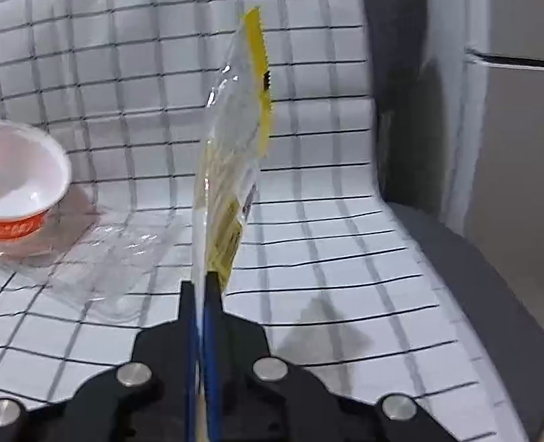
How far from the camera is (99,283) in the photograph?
0.325 metres

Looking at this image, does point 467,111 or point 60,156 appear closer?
point 60,156

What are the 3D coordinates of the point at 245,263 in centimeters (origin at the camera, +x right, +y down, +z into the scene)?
(-2.3, 3.8, 36.2)

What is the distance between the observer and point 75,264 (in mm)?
343

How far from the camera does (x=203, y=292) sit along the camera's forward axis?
0.105 meters

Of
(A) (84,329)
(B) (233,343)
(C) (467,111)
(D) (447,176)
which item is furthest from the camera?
(D) (447,176)

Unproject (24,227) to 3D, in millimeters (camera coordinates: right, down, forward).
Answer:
(-236, 9, 346)

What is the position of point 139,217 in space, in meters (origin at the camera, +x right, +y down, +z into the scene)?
(-0.142, -0.003, 0.430)

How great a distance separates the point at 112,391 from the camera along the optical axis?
0.069 m

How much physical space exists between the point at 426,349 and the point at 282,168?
0.263 m

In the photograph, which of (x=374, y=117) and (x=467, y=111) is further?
(x=467, y=111)

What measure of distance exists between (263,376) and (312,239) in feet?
1.045

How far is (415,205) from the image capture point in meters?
0.640

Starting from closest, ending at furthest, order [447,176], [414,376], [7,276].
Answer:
[414,376]
[7,276]
[447,176]

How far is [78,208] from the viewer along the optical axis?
44.6 cm

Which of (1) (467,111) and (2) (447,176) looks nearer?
(1) (467,111)

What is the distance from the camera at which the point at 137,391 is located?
7.1 centimetres

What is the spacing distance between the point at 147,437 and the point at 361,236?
346mm

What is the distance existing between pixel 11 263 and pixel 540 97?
655 millimetres

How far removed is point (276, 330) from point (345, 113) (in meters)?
0.259

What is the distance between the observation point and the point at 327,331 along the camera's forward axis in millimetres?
286

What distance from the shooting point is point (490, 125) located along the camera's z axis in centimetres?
45.7

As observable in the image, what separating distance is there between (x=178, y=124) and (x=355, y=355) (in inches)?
11.81
